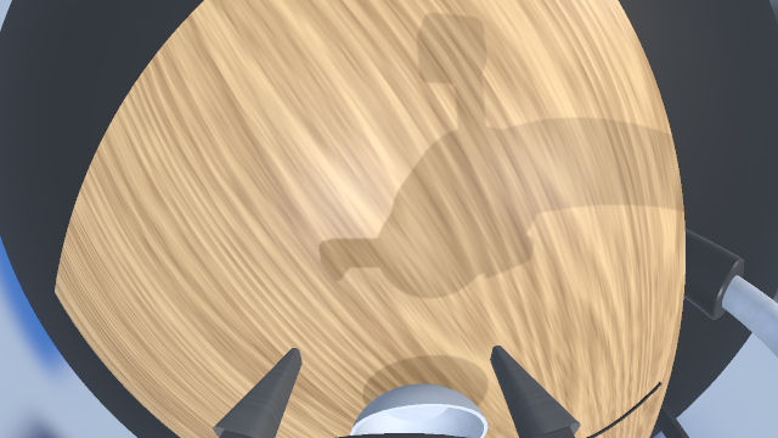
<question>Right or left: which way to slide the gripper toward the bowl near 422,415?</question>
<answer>Right.</answer>
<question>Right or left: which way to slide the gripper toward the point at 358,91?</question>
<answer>Left.</answer>
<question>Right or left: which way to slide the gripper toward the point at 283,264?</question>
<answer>Left.</answer>
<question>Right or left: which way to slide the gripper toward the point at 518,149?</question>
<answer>Right.</answer>
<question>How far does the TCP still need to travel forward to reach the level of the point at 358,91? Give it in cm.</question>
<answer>That'd be 5.5cm.</answer>
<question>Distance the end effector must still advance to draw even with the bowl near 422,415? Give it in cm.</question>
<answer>The bowl near 422,415 is 5.9cm ahead.</answer>
